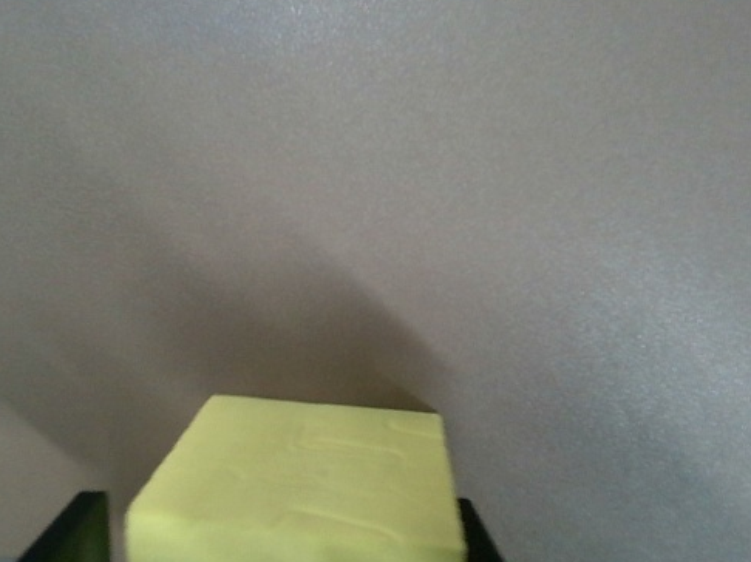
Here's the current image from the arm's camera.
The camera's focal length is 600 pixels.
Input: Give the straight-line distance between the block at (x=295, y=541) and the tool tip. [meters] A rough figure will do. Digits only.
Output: 0.06
